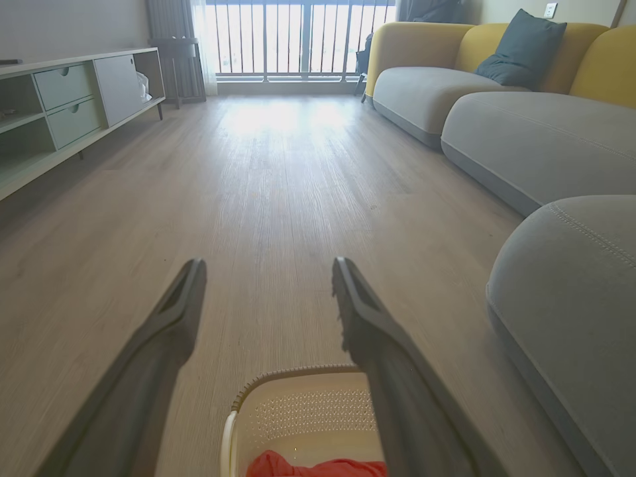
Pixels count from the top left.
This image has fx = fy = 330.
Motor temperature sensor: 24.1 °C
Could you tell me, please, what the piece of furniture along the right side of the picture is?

A grey and yellow sofa

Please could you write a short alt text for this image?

Gripper above a basket of red fabric in a bright living room.

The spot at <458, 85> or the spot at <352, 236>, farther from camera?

spot at <458, 85>

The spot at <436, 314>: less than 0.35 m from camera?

no

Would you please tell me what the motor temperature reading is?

The motor temperature reading is 24.1 °C.

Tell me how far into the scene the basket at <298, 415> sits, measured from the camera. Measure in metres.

0.521

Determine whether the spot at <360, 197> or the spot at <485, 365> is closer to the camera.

spot at <485, 365>

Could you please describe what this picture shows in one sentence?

A gripper's two dark fingers reach over a pale basket with red fabric in it, on the wood-look floor of a living room with a grey and yellow sofa, a low cabinet and a bright window with railings.

